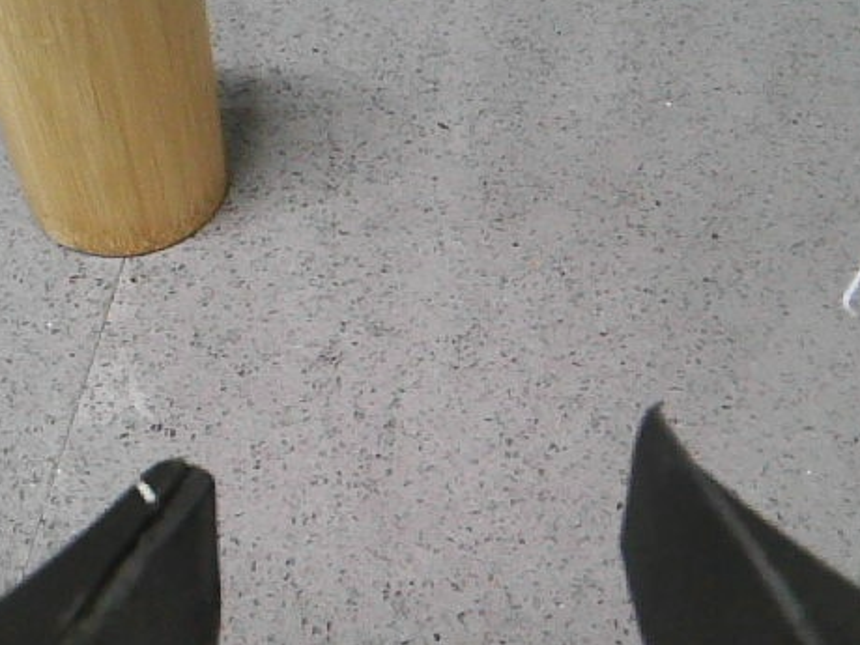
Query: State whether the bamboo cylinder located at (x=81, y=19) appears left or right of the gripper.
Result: left
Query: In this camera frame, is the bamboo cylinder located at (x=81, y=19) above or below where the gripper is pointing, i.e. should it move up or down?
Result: up
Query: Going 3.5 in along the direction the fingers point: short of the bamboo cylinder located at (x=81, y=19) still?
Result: yes
